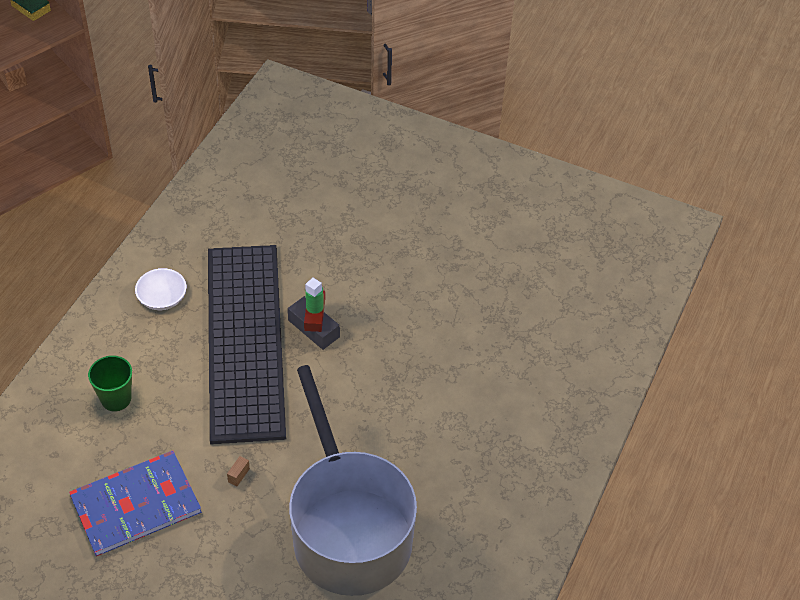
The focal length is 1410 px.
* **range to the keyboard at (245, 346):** 2.52 metres
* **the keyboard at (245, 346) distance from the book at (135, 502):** 0.36 metres
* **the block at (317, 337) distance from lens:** 2.52 metres
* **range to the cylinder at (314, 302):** 2.49 metres
